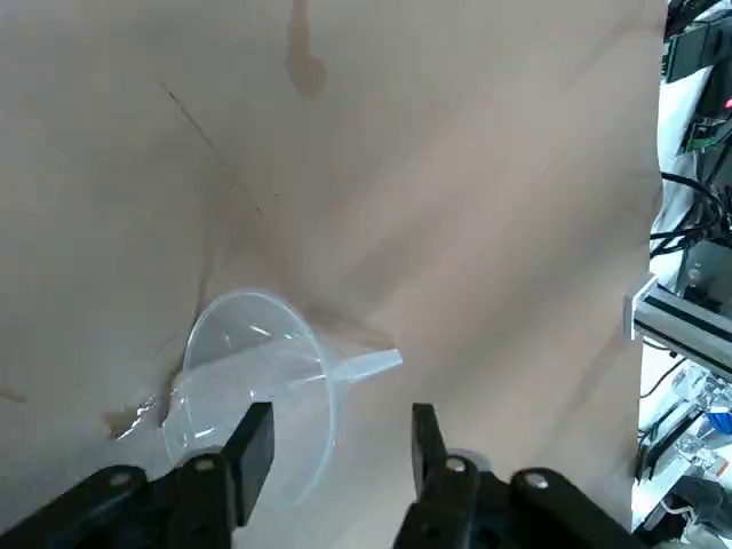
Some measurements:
* **depth excess of the point at x=101, y=256 over the point at x=36, y=173:** 2.2 cm.
* **the point at x=575, y=299 z distance from camera:** 39.9 cm.
* **viewer distance to the point at x=662, y=279:** 50.5 cm.
* **the point at x=564, y=461 range from camera:** 59.2 cm.
* **the point at x=256, y=530 camera depth:** 29.0 cm.
* **lens-to-point at x=695, y=267 distance:** 50.5 cm.
* **the point at x=101, y=256 distance from the point at x=256, y=530:** 21.5 cm.
* **line length the point at x=36, y=173 to the point at x=695, y=267:** 60.5 cm.
